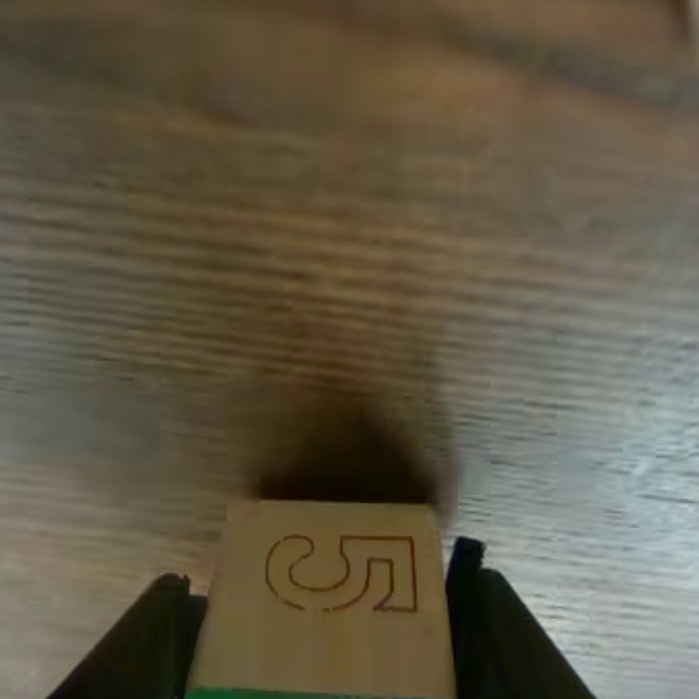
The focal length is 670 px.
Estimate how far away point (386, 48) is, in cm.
7.6
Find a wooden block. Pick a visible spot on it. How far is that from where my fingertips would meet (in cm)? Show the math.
Where the fingertips would meet: pixel (285, 615), depth ≈ 9.5 cm
Wooden block: pixel (322, 648), depth ≈ 7.6 cm
Ahead = object depth - fingertip depth = 7.6 - 9.5 = -1.9 cm
Right of the fingertips ≈ 0.4 cm
Down from the fingertips ≈ -0.3 cm
Total distance = √(ahead² + right² + down²) = √((-1.9)² + 0.4² + (-0.3)²) = 2.0 cm
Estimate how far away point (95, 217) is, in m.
0.09
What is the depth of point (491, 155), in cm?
8.1
